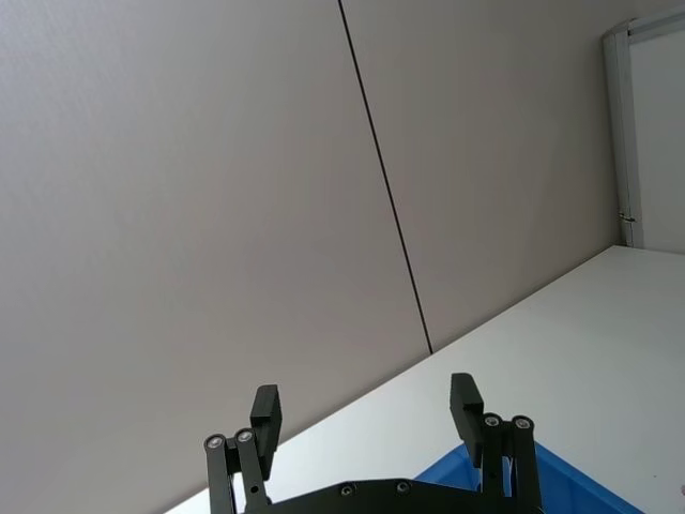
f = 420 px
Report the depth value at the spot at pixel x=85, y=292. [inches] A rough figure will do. 16
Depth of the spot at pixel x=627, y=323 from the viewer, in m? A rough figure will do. 0.54
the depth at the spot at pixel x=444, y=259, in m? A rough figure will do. 0.60
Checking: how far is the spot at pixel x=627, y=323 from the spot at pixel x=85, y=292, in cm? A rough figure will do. 64
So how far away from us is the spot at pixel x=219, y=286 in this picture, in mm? 466
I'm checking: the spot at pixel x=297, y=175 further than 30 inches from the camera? No.
